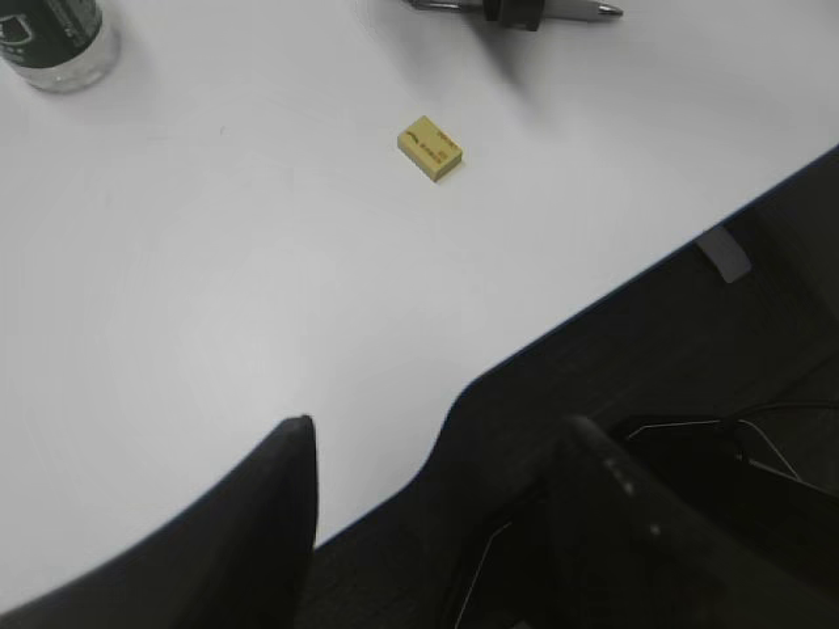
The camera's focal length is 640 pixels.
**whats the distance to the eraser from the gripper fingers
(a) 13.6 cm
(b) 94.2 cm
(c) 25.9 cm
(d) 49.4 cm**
(c) 25.9 cm

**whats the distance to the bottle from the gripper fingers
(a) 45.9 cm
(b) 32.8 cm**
(b) 32.8 cm

